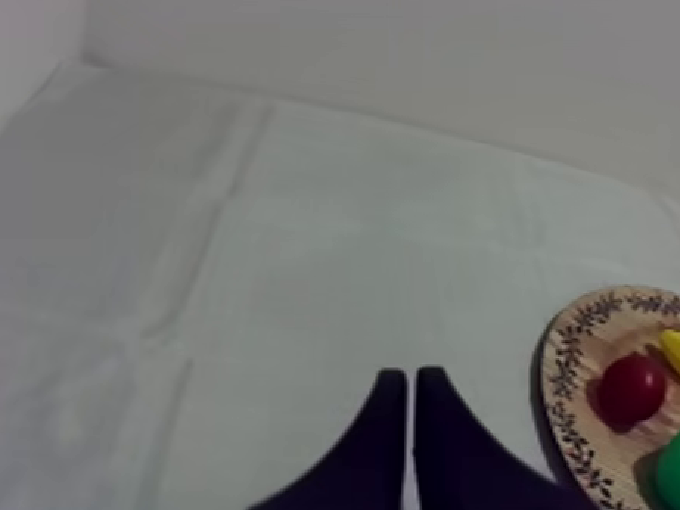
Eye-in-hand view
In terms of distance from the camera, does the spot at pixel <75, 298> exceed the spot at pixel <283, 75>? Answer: no
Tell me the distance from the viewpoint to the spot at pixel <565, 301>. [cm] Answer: 46.6
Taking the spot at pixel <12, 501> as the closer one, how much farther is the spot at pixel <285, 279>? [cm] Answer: 18.2
